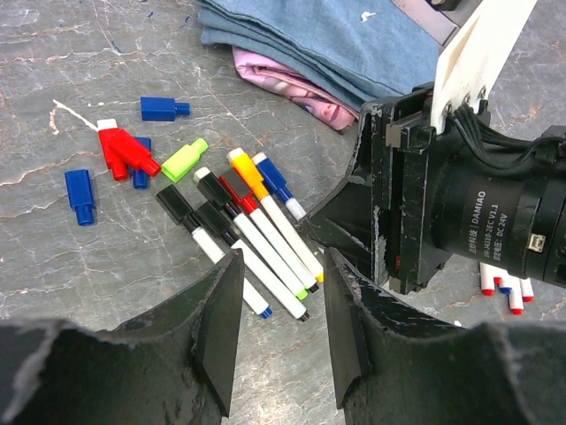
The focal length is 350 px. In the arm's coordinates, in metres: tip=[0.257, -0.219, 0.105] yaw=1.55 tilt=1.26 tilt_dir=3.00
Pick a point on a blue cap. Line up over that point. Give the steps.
Blue cap: at (77, 179)
Spot straight below the gripper: (236, 286)
Gap right in the image: about -0.102 m
Gap up in the image: about 0.057 m
Image right, in the arm's axes = (cos(yaw), sin(yaw)) = (cos(1.55), sin(1.55)) = (0.021, 1.000)
Image up, in the arm's axes = (-sin(yaw), cos(yaw)) = (-1.000, 0.021)
Move = gap right * image right + gap up * image up = -0.102 * (0.021, 1.000) + 0.057 * (-1.000, 0.021) = (-0.059, -0.101) m
Target = tip + move = (0.257, -0.219) + (-0.059, -0.101) = (0.198, -0.320) m
Distance to move = sqrt((-0.059)^2 + (-0.101)^2) = 0.117 m
Lined up before moving (within 0.02 m)? 0.117 >= 0.02, so no
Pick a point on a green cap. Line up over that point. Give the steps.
Green cap: at (186, 158)
Spot straight below the gripper: (236, 286)
Gap right in the image: about -0.041 m
Gap up in the image: about 0.081 m
Image right, in the arm's axes = (cos(yaw), sin(yaw)) = (cos(1.55), sin(1.55)) = (0.021, 1.000)
Image up, in the arm's axes = (-sin(yaw), cos(yaw)) = (-1.000, 0.021)
Move = gap right * image right + gap up * image up = -0.041 * (0.021, 1.000) + 0.081 * (-1.000, 0.021) = (-0.082, -0.039) m
Target = tip + move = (0.257, -0.219) + (-0.082, -0.039) = (0.175, -0.258) m
Distance to move = sqrt((-0.082)^2 + (-0.039)^2) = 0.091 m
Lined up before moving (within 0.02 m)? 0.091 >= 0.02, so no
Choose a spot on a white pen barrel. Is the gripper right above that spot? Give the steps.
White pen barrel: at (242, 221)
Spot straight below the gripper: (236, 286)
Gap right in the image: about 0.000 m
Gap up in the image: about 0.042 m
Image right, in the arm's axes = (cos(yaw), sin(yaw)) = (cos(1.55), sin(1.55)) = (0.021, 1.000)
Image up, in the arm's axes = (-sin(yaw), cos(yaw)) = (-1.000, 0.021)
Move = gap right * image right + gap up * image up = 0.000 * (0.021, 1.000) + 0.042 * (-1.000, 0.021) = (-0.042, 0.001) m
Target = tip + move = (0.257, -0.219) + (-0.042, 0.001) = (0.215, -0.218) m
Distance to move = sqrt((-0.042)^2 + 0.001^2) = 0.042 m
Lined up (within 0.02 m)? 0.042 >= 0.02, so no
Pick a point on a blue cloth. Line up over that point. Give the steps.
Blue cloth: at (380, 57)
Spot straight below the gripper: (236, 286)
Gap right in the image: about 0.105 m
Gap up in the image: about 0.190 m
Image right, in the arm's axes = (cos(yaw), sin(yaw)) = (cos(1.55), sin(1.55)) = (0.021, 1.000)
Image up, in the arm's axes = (-sin(yaw), cos(yaw)) = (-1.000, 0.021)
Move = gap right * image right + gap up * image up = 0.105 * (0.021, 1.000) + 0.190 * (-1.000, 0.021) = (-0.188, 0.109) m
Target = tip + move = (0.257, -0.219) + (-0.188, 0.109) = (0.069, -0.110) m
Distance to move = sqrt((-0.188)^2 + 0.109^2) = 0.217 m
Lined up before moving (within 0.02 m)? 0.217 >= 0.02, so no
